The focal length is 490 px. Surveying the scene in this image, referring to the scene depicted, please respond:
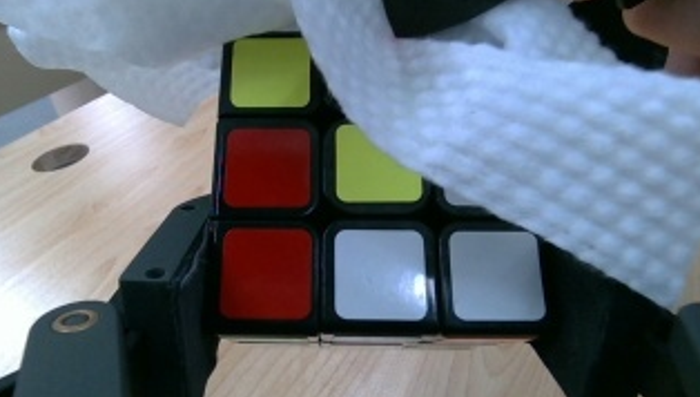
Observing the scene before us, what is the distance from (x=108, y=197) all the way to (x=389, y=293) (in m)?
0.327

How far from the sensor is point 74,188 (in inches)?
14.36

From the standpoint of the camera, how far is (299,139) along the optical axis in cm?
8.6

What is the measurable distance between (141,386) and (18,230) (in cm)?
32.3

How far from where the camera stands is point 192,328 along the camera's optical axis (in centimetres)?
7.4

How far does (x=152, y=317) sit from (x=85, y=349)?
0.033 ft

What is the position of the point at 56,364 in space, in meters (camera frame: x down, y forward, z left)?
(0.021, 0.057, 0.037)

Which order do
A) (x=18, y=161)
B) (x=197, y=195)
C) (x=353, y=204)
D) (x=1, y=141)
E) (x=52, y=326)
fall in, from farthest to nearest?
(x=1, y=141), (x=18, y=161), (x=197, y=195), (x=353, y=204), (x=52, y=326)

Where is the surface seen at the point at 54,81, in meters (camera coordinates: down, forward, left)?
(-0.399, 1.591, 1.006)

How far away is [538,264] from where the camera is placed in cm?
8.3

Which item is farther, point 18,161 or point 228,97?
point 18,161

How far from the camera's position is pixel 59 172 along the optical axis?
15.31 inches

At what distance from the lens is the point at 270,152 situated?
0.085m

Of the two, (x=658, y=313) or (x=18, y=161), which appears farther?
(x=18, y=161)

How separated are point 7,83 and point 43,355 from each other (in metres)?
1.772

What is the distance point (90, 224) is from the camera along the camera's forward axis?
1.050ft

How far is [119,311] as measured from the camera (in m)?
0.069
